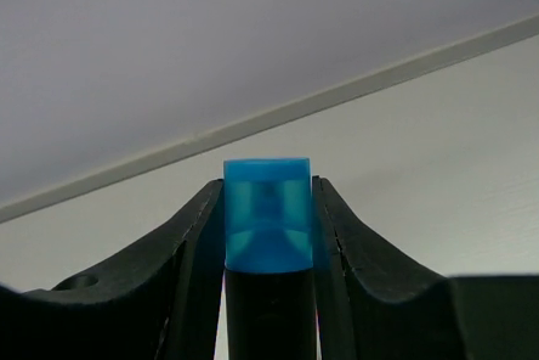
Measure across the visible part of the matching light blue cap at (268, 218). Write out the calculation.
Real span ~ 3.2 cm
Edges: (268, 159), (268, 273)
Span in pixels = 273 - 159 = 114 px
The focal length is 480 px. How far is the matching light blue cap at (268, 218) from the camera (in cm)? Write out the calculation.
Depth = focal length * real span / span in pixels = 480 * 3.2 / 114 = 13.5 cm
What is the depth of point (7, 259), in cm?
53.5
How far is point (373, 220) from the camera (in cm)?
38.4
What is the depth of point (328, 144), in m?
0.45
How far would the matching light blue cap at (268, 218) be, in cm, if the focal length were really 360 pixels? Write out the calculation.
Depth = focal length * real span / span in pixels = 360 * 3.2 / 114 = 10.1 cm
